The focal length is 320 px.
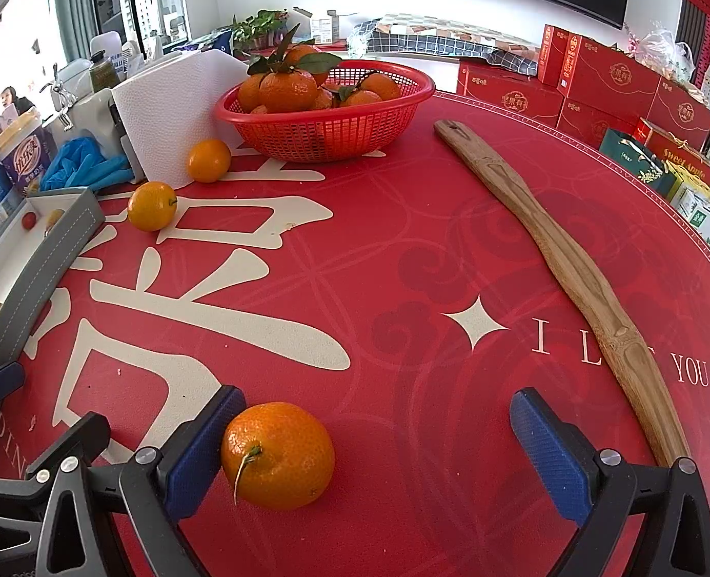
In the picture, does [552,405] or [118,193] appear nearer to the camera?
[552,405]

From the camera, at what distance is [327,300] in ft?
0.464

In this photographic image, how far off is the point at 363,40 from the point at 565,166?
4.334 ft

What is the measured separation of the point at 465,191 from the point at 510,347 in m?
0.111

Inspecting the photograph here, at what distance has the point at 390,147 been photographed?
8.89 inches

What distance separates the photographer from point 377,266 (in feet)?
0.497

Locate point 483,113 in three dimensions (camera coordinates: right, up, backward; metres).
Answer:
(0.134, 0.189, -0.281)

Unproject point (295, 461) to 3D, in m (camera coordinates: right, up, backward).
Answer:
(-0.017, -0.048, -0.078)

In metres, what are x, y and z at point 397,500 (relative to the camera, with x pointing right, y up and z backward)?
(0.013, -0.071, -0.089)

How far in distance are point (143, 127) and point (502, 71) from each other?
136.8cm

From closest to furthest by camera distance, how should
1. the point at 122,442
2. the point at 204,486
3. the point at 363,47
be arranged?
the point at 204,486, the point at 122,442, the point at 363,47

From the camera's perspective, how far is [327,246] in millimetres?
162

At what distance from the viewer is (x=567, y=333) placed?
122 millimetres

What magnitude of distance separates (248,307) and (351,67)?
0.255 meters

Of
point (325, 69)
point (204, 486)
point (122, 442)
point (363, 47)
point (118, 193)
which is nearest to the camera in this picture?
point (204, 486)

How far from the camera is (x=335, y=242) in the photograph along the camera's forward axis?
16.3cm

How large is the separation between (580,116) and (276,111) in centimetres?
127.1

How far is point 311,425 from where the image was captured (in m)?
0.087

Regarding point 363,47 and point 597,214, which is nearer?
point 597,214

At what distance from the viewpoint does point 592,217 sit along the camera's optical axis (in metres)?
0.175

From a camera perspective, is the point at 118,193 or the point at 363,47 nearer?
the point at 118,193

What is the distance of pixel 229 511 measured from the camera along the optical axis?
87 millimetres

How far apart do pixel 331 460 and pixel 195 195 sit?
0.661ft
